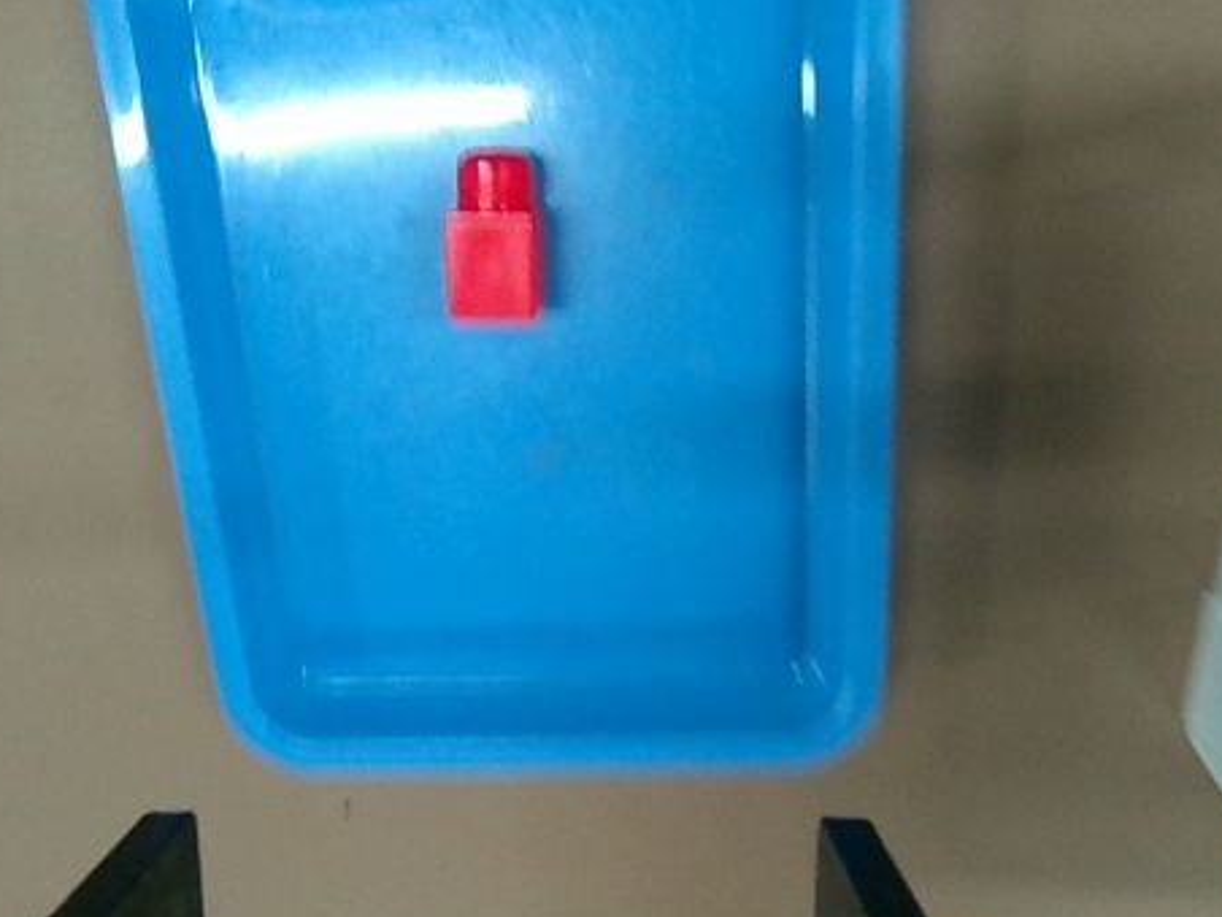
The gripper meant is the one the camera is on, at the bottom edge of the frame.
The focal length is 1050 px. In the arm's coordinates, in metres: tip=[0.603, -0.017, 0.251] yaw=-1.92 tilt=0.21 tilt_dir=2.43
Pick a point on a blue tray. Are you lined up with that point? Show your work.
Blue tray: at (574, 539)
Going straight down, the gripper lands at: (593, 458)
Gap right in the image ≈ -0.009 m
Gap up in the image ≈ -0.034 m
Image right, in the arm's axes = (cos(yaw), sin(yaw)) = (cos(-1.92), sin(-1.92)) = (-0.342, -0.940)
Image up, in the arm's axes = (-sin(yaw), cos(yaw)) = (0.940, -0.342)
Move = gap right × image right + gap up × image up = -0.009 × (-0.342, -0.940) + (-0.034) × (0.940, -0.342) = (-0.029, 0.020) m
Goal = tip + move = (0.603, -0.017) + (-0.029, 0.020) = (0.574, 0.003) m
Distance to move = √((-0.029)² + 0.020²) = 0.035 m
Lined up (within 0.02 m)? 0.035 ≥ 0.02, so no
